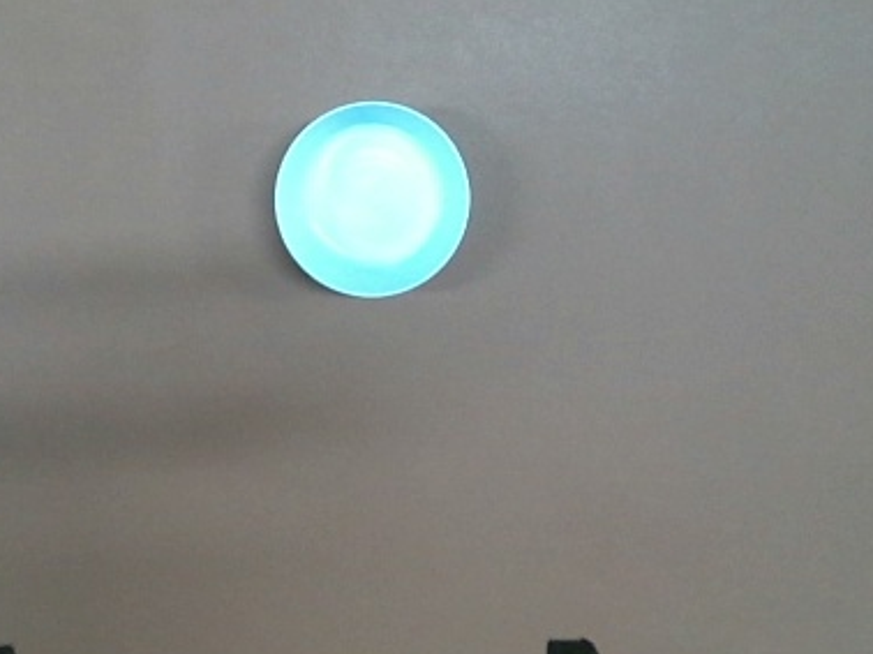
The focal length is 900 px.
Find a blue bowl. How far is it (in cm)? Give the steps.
Pixel: (370, 183)
Endpoints: (275, 199), (469, 199)
Span in pixels = 469 - 275 = 194 px
True span: about 12.4 cm
Depth = focal length * true span / span in pixels = 900 * 12.4 / 194 = 57.5 cm
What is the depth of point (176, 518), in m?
0.648
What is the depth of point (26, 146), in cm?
59.4
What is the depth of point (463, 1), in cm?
56.5
